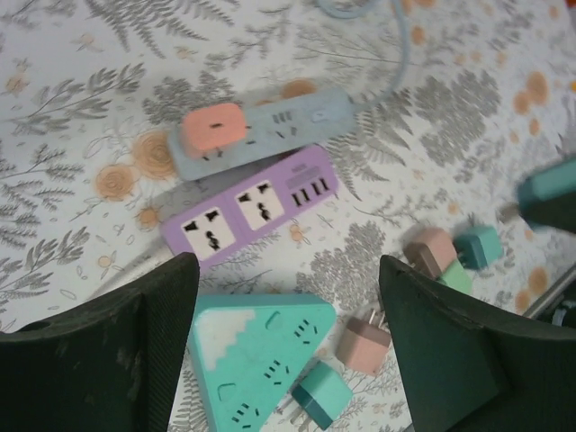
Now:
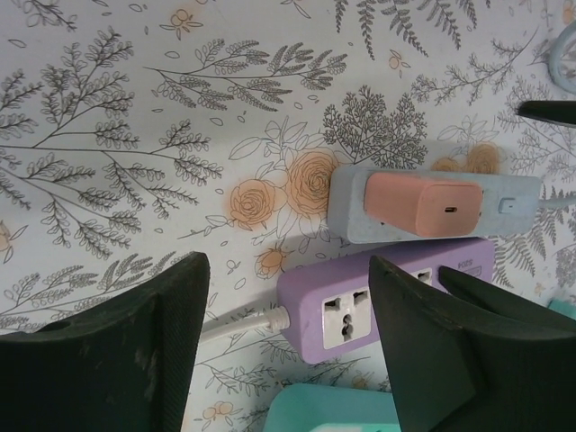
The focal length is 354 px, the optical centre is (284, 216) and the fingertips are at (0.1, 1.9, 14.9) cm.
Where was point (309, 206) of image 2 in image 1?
[160, 170]
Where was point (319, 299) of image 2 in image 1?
[178, 226]
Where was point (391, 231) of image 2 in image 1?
[217, 162]
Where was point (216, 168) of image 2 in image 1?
[78, 167]
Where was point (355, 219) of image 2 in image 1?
[182, 164]
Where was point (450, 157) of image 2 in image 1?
[266, 100]
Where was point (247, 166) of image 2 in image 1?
[100, 158]
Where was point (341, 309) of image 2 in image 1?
[199, 228]
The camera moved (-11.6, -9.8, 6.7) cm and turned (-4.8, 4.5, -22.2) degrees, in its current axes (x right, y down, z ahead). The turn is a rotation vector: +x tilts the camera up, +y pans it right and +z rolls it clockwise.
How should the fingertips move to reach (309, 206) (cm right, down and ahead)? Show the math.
Match in image 1: (160, 170)
Lens distortion: small
Without the rotation = (160, 170) rotated by (4.8, -4.5, 22.2) degrees = (160, 87)
Parallax in x = 160 - 309 = -149 px
Pixels from centre = 160 - 284 = -124 px
Depth = (focal length * move right - pixels from centre * move ahead) / parallax = (354 * (-11.6) - (-124) * 6.7) / (-149) = (-4106.4 - (-830.8)) / (-149) = -3275.6 / (-149) = 22.0 cm
Right of the camera = (x - centre x) * depth / focal length = (309 - 284) * 22.0 / 354 = 1.6 cm
Down from the camera = (y - centre y) * depth / focal length = (206 - 216) * 22.0 / 354 = -0.6 cm
Offset = (right, down, depth) - fingertips = (1.6, -0.6, 22.0) - (0.1, 1.9, 14.9) = (1.5, -2.5, 7.1) cm
Is that point where the fingertips would close? no
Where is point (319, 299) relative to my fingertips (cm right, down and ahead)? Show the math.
Match in image 1: (178, 226)
Lens distortion: small
Without the rotation = (178, 226) rotated by (4.8, -4.5, 22.2) degrees = (157, 149)
Parallax in x = 157 - 319 = -162 px
Pixels from centre = 157 - 284 = -127 px
Depth = (focal length * move right - pixels from centre * move ahead) / parallax = (354 * (-11.6) - (-127) * 6.7) / (-162) = (-4106.4 - (-850.9)) / (-162) = -3255.5 / (-162) = 20.1 cm
Right of the camera = (x - centre x) * depth / focal length = (319 - 284) * 20.1 / 354 = 2.0 cm
Down from the camera = (y - centre y) * depth / focal length = (299 - 216) * 20.1 / 354 = 4.7 cm
Offset = (right, down, depth) - fingertips = (2.0, 4.7, 20.1) - (0.1, 1.9, 14.9) = (1.9, 2.8, 5.2) cm
Is that point where the fingertips would close? no
